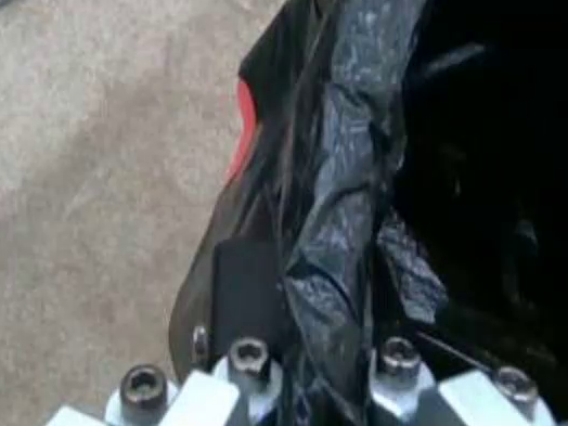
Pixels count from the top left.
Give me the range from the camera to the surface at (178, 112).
Roughly 0.529 m
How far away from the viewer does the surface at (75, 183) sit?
Roughly 0.450 m
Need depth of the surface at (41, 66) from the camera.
Roughly 0.490 m
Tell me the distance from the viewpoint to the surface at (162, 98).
Roughly 0.528 m
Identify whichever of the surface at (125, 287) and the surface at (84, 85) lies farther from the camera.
The surface at (84, 85)
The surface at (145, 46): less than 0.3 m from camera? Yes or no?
No
